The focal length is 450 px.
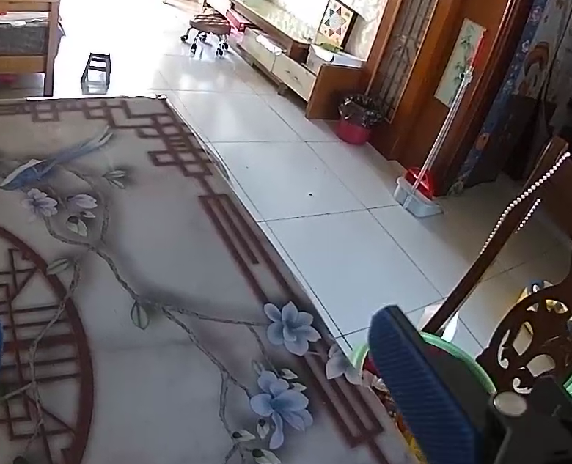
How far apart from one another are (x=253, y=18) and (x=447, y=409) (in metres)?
3.504

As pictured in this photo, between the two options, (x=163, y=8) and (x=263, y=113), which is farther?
(x=163, y=8)

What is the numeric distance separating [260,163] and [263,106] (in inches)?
27.05

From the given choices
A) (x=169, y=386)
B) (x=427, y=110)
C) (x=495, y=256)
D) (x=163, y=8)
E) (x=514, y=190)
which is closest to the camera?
(x=169, y=386)

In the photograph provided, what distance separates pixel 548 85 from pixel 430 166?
1304 mm

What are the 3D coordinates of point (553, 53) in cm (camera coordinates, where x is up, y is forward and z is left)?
(105.4, 238.7, -180.2)

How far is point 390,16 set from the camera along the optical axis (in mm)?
2450

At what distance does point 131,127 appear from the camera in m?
0.632

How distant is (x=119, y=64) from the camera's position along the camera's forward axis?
8.546ft

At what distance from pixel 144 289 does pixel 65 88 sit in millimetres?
2205

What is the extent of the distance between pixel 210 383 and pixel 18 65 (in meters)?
2.088

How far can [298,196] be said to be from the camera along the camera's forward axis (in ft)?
6.738

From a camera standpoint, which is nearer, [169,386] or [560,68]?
[169,386]

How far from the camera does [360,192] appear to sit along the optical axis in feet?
7.415

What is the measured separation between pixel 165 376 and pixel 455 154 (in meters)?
2.273

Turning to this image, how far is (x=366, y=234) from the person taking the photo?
1988 mm

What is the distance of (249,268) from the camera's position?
0.491 m

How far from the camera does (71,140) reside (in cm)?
56.2

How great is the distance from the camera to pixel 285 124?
2602 millimetres

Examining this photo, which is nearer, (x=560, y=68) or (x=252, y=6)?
(x=560, y=68)

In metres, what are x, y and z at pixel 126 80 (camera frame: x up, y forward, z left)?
(0.895, 2.440, 0.927)

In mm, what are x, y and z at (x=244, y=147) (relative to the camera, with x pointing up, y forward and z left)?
(424, 2238, 205)

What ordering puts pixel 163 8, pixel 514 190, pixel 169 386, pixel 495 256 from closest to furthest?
pixel 169 386 < pixel 495 256 < pixel 514 190 < pixel 163 8
